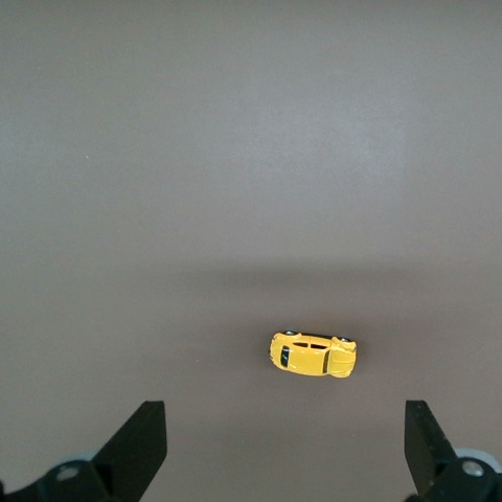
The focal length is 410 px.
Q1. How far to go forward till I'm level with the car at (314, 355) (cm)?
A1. Roughly 31 cm.

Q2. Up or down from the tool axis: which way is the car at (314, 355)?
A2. Down.

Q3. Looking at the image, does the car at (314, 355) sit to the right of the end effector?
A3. Yes.

